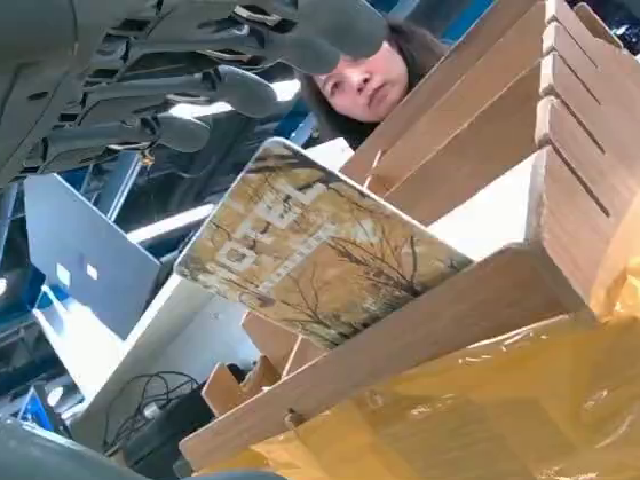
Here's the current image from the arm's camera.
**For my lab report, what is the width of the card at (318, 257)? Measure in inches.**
1.8 inches

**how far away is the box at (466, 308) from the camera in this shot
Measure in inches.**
3.7 inches

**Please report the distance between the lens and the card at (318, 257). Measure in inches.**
4.0 inches

